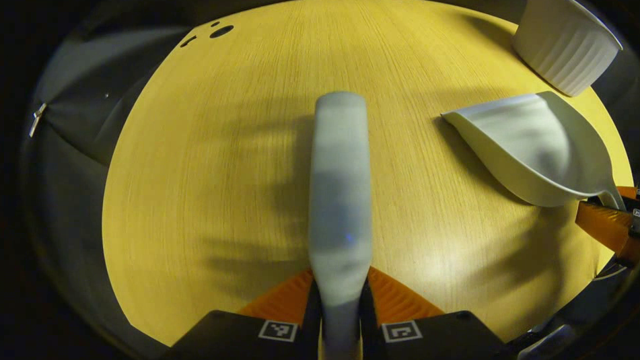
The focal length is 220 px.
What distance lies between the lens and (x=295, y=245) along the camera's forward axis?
15.9 cm

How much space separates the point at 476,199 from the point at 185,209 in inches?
10.39

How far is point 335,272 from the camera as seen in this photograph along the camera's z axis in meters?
0.10

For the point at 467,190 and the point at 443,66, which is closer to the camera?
the point at 467,190

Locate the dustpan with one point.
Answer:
(534, 151)

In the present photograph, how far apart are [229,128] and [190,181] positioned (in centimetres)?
7.1

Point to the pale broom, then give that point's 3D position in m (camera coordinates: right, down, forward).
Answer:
[339,195], at (0.010, 0.009, 0.112)

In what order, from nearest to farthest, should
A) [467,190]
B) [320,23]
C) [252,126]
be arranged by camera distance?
[467,190] → [252,126] → [320,23]

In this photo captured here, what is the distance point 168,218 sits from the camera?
174mm

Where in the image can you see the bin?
(563,44)

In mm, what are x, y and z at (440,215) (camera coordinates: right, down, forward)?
(96, 33, 151)

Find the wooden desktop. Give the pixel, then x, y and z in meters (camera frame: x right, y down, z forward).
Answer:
[224, 148], at (-0.092, -0.033, 0.190)

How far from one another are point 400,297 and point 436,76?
244 millimetres

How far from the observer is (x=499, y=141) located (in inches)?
6.27

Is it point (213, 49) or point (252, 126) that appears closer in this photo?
point (252, 126)

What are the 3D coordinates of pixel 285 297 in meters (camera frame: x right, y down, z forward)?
(-0.020, 0.073, 0.102)

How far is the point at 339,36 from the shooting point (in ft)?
0.74

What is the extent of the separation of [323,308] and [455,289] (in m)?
0.12

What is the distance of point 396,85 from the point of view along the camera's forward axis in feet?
0.63

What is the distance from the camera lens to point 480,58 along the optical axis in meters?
0.20

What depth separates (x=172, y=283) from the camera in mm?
153
